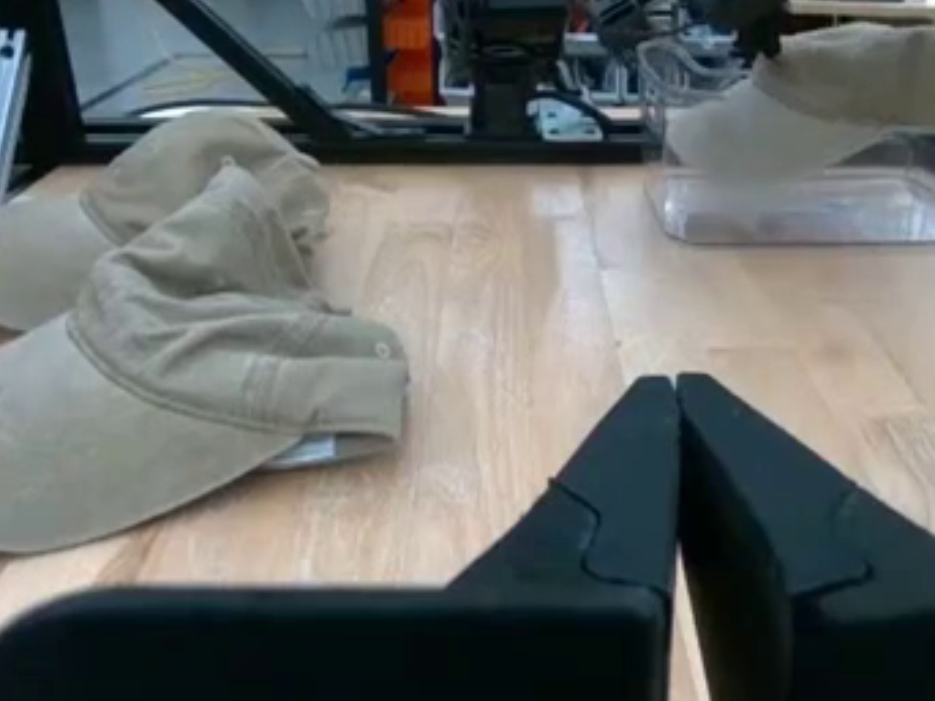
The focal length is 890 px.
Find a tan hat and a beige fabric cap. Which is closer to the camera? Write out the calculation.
Tan hat: pixel (17, 252), depth ≈ 45.7 cm
Beige fabric cap: pixel (860, 80), depth ≈ 55.2 cm
Depths: 45.7 < 55.2
Closer to the camera: tan hat
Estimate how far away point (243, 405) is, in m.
0.35
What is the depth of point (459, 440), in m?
0.38
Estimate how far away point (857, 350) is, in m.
0.46
